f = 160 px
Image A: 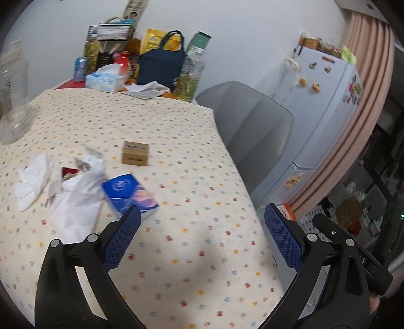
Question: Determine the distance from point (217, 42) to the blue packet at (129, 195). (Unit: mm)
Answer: 1029 mm

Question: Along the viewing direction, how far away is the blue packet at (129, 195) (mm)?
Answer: 180 mm

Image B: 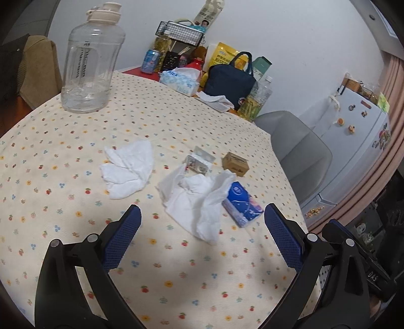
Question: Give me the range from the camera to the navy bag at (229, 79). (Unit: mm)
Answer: 618 mm

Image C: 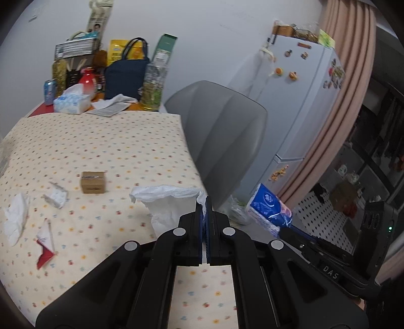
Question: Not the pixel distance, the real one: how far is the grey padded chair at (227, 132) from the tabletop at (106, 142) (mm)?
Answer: 452 mm

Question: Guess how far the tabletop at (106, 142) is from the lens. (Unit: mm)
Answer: 346 mm

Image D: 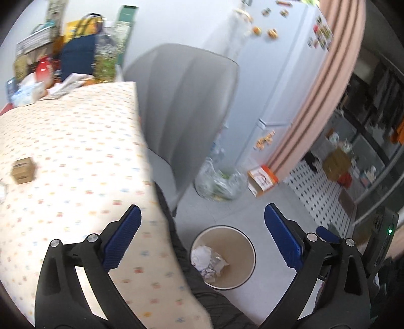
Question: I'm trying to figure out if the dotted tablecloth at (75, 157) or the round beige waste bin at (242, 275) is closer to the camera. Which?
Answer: The dotted tablecloth

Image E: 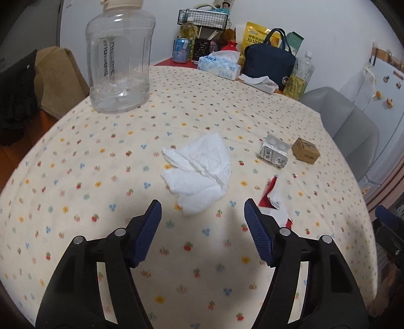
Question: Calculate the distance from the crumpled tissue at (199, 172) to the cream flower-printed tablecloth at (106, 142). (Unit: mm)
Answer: 132 mm

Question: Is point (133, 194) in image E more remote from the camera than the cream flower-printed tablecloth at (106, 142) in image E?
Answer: No

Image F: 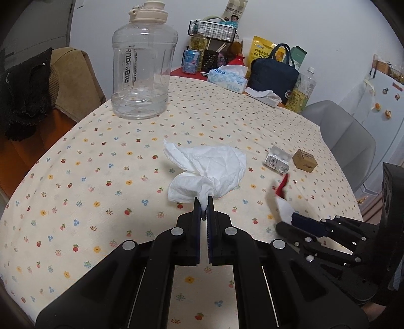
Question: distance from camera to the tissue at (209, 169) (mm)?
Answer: 135 mm

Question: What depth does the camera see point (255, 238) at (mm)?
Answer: 151 mm

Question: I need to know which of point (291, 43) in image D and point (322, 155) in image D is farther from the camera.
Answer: Point (322, 155) in image D

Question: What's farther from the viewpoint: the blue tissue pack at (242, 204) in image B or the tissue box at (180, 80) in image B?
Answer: The tissue box

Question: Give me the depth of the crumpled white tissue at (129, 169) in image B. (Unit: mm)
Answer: 187 mm

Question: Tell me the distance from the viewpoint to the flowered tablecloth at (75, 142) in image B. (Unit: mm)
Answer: 181 mm

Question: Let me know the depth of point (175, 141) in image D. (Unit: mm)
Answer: 584 mm

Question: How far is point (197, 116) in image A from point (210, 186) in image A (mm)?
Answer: 312 mm

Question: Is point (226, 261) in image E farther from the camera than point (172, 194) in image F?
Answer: No

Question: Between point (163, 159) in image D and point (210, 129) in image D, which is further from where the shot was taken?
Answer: Point (163, 159) in image D

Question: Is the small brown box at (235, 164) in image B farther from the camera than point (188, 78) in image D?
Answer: No

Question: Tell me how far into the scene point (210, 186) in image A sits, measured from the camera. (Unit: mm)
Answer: 282 mm

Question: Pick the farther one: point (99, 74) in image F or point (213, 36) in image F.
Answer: Point (99, 74) in image F

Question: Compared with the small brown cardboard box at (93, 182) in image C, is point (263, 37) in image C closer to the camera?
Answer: No

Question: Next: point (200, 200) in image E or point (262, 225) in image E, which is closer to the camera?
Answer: Point (262, 225) in image E

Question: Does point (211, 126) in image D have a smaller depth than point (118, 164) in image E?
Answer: No

